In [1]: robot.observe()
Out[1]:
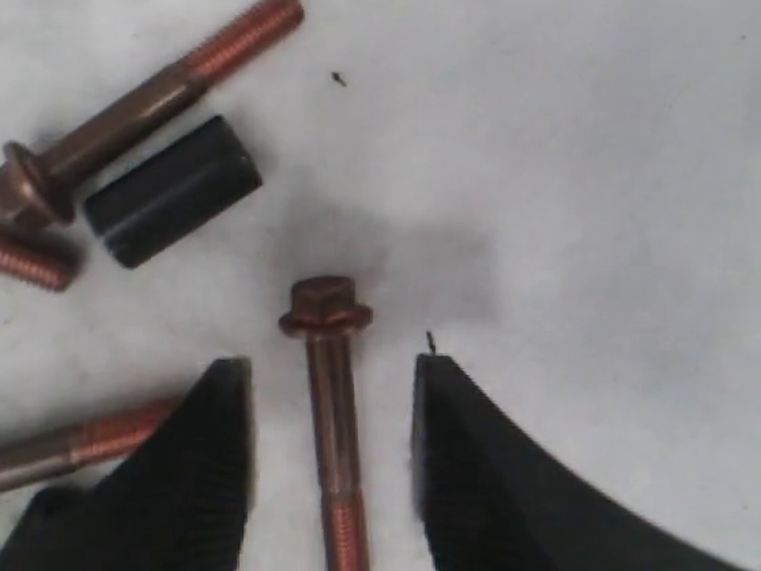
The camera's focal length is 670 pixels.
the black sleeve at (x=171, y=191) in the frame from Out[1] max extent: 3.3 cm.
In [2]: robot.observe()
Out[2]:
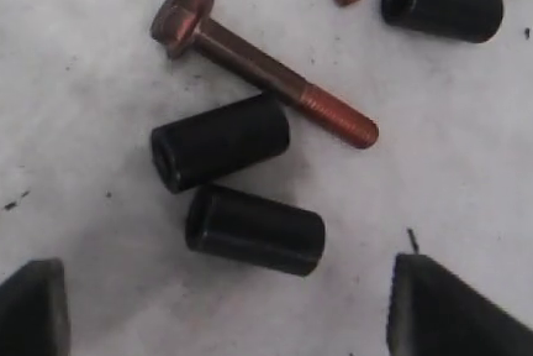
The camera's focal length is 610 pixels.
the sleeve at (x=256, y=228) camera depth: 15.3 cm.
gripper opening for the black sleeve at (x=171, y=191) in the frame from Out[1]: 1.6 cm.
